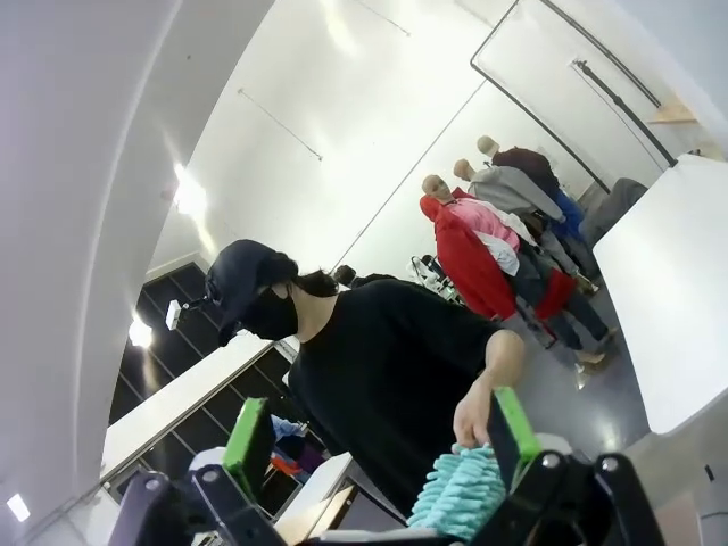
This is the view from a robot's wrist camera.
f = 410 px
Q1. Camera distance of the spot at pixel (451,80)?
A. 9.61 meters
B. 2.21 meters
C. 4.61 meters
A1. C. 4.61 meters

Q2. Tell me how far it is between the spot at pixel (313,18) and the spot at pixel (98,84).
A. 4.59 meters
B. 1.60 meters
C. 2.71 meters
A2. A. 4.59 meters

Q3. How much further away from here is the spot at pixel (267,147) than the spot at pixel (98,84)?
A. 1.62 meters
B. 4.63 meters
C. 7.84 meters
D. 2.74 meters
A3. B. 4.63 meters

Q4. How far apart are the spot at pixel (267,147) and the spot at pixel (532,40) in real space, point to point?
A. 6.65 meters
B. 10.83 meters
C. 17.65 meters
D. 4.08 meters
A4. D. 4.08 meters

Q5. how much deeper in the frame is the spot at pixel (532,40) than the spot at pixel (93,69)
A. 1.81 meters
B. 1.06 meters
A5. A. 1.81 meters

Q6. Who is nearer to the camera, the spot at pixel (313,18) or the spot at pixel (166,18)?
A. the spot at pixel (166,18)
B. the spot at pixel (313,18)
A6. A. the spot at pixel (166,18)

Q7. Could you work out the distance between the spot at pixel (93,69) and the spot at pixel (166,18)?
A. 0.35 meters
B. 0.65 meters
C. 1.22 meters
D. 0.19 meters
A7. A. 0.35 meters

